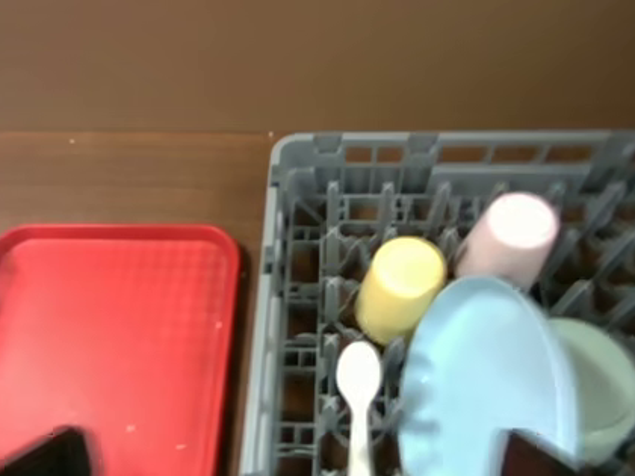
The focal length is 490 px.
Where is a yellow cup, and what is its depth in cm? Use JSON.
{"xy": [401, 286], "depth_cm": 38.1}
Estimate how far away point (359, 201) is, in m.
0.53
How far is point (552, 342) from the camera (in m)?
0.27
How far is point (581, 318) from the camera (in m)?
0.45
